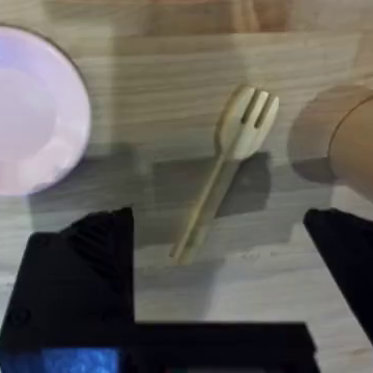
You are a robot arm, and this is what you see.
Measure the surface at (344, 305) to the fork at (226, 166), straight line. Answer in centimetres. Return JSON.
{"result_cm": 16.4}
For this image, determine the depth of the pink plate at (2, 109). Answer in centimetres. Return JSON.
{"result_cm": 17.1}
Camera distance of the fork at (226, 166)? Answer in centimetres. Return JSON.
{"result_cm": 22.3}
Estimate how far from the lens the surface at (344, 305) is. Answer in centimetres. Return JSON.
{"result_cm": 30.6}
